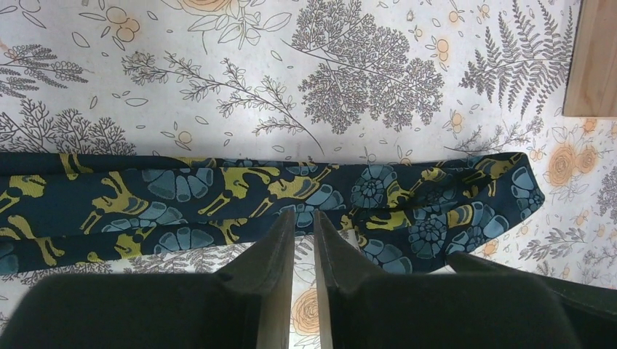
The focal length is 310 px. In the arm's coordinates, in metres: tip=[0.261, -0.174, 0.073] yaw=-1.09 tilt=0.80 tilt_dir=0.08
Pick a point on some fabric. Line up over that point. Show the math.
Fabric: at (95, 207)
Where the gripper would land: (275, 195)
Offset right in the picture ≈ -0.099 m
Offset up in the picture ≈ 0.001 m
Picture right, in the arm's axes = (cos(yaw), sin(yaw)) = (cos(-1.09), sin(-1.09)) = (0.462, -0.887)
Picture up, in the arm's axes = (-sin(yaw), cos(yaw)) = (0.887, 0.462)
Move = offset right × picture right + offset up × picture up = -0.099 × (0.462, -0.887) + 0.001 × (0.887, 0.462) = (-0.045, 0.088) m
New position = tip + move = (0.261, -0.174) + (-0.045, 0.088) = (0.216, -0.086) m
Length of the move = √((-0.045)² + 0.088²) = 0.099 m
Lined up already (within 0.02 m)? 0.099 ≥ 0.02, so no
